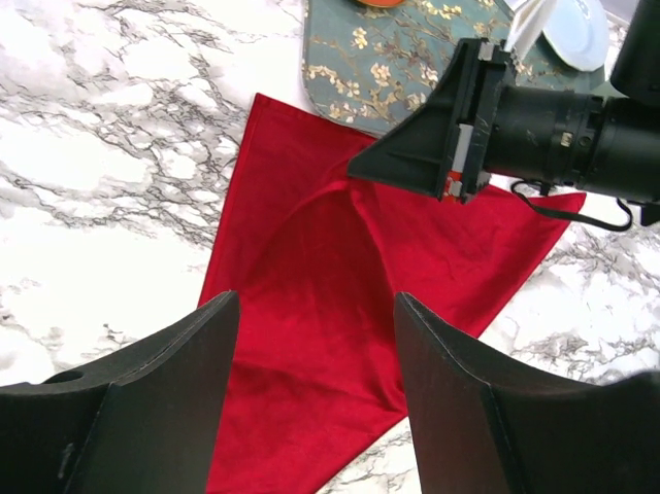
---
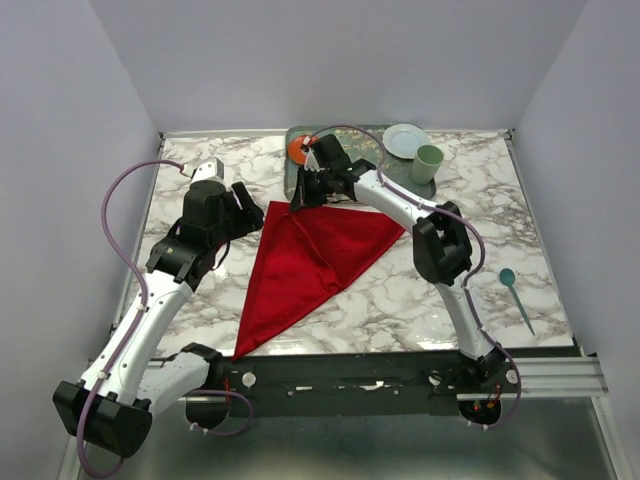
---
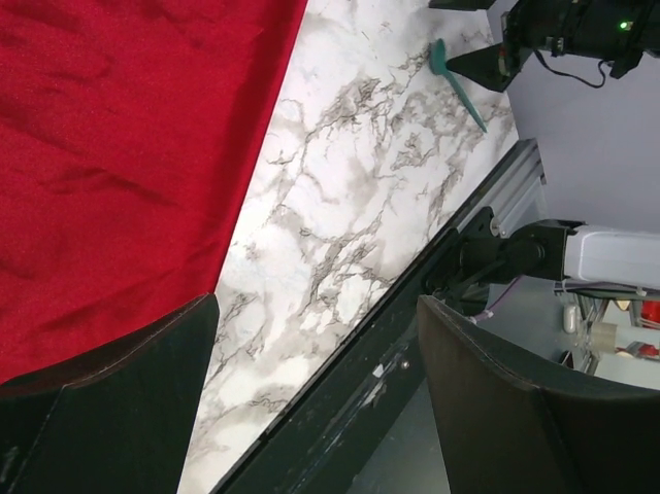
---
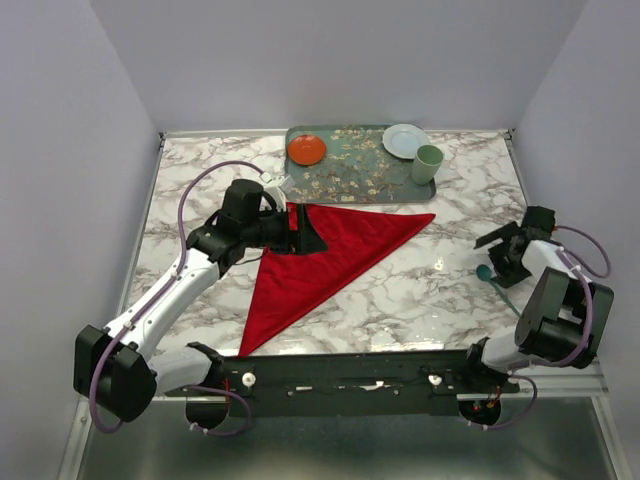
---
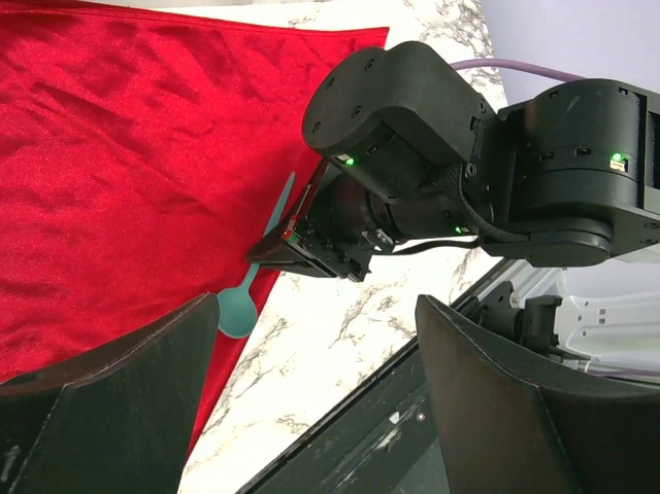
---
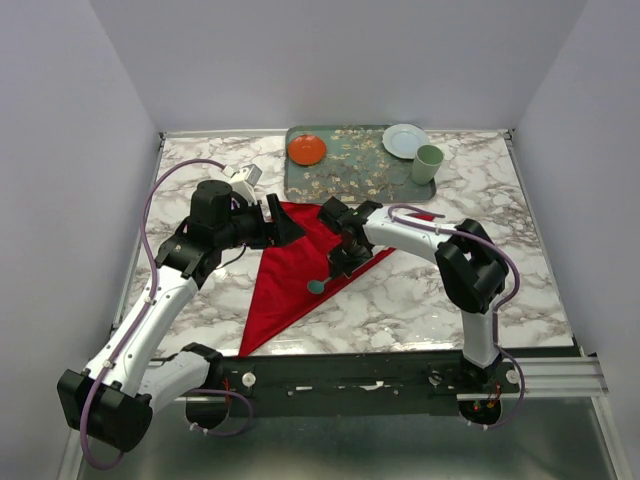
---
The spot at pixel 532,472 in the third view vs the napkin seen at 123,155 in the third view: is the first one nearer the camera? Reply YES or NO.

YES

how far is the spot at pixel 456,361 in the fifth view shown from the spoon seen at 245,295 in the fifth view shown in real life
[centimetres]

28.6 centimeters

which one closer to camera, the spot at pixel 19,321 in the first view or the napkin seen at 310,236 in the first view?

the spot at pixel 19,321 in the first view

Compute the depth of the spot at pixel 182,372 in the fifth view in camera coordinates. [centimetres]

11.3 centimeters

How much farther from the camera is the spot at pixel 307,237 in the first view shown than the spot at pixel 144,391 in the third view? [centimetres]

29.4 centimeters

